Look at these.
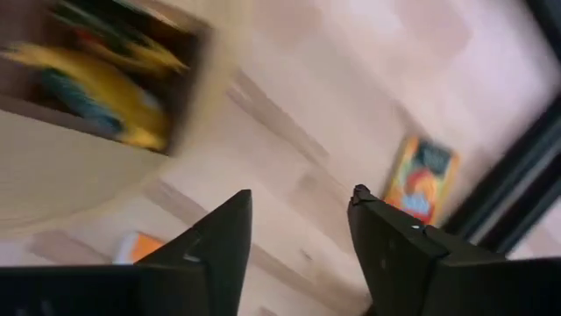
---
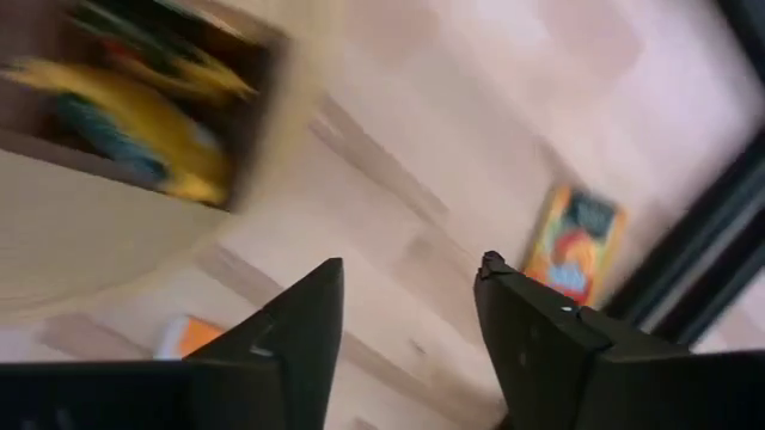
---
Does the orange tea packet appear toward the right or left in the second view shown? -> Right
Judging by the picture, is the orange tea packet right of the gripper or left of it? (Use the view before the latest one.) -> Right
